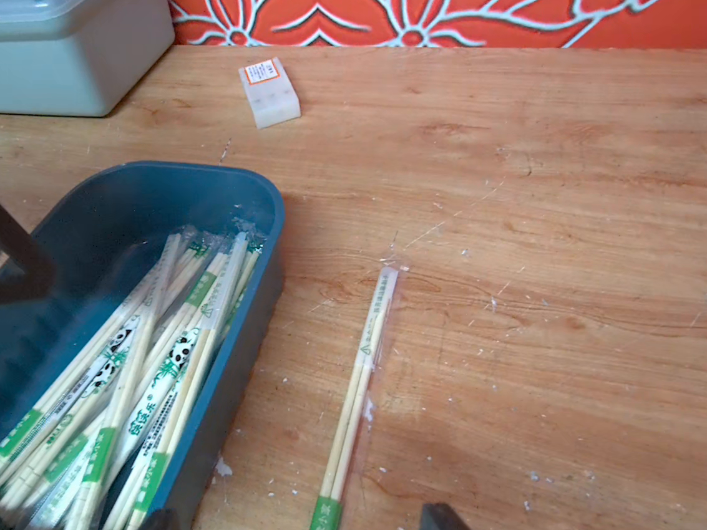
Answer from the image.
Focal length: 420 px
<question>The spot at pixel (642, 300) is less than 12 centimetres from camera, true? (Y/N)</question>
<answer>N</answer>
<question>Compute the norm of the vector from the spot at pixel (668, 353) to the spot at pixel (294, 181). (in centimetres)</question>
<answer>28.5 centimetres</answer>
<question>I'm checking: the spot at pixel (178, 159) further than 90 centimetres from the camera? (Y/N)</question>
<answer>N</answer>
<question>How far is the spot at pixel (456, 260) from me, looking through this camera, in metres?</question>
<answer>0.311 metres</answer>
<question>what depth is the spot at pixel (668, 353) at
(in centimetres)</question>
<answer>26.3 centimetres</answer>
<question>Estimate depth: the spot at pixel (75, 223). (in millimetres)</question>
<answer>278 millimetres</answer>
